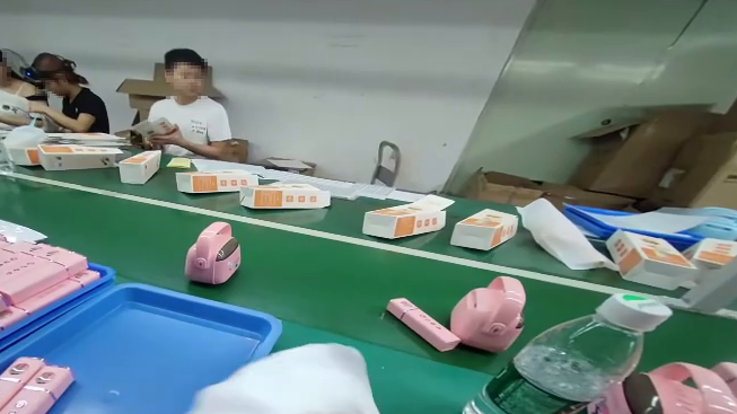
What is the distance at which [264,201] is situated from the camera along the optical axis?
3.169ft

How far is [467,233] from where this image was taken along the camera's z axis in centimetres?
94.1

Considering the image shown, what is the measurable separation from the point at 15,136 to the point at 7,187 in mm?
442

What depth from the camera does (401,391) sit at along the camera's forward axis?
1.279ft

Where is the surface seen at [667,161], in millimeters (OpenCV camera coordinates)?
(1742, -292, 2952)

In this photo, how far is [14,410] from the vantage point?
0.195 meters

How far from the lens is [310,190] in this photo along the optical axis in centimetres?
109.1

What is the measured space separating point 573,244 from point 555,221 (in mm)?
92

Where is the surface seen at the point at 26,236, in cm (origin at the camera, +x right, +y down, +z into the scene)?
(-60.3, 5.0, 50.3)

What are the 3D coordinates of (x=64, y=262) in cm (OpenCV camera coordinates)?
(-40.4, 8.5, 38.4)

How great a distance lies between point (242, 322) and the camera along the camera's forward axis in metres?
0.403

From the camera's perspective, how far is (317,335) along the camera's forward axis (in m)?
0.452

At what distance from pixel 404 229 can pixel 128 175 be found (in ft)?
2.759

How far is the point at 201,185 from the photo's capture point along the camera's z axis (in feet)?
3.346

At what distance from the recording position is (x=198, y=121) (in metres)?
1.816
